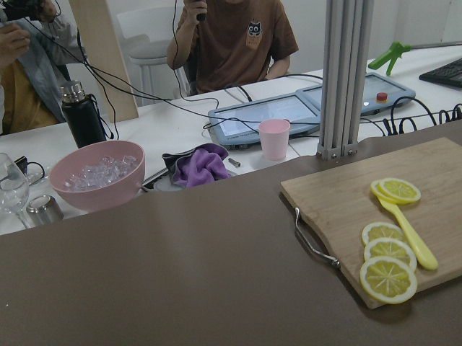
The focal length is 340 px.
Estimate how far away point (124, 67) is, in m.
1.015
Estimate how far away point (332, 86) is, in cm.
52.9
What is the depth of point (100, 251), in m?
0.486
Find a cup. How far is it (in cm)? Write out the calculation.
Position in the image: (273, 130)
Edge pixels: (274, 119), (274, 160)
Apparent size = 160 - 119 = 41 px
Physical size ≈ 10.0 cm
Distance = focal length * physical size / apparent size = 340 * 10.0 / 41 = 82.9 cm
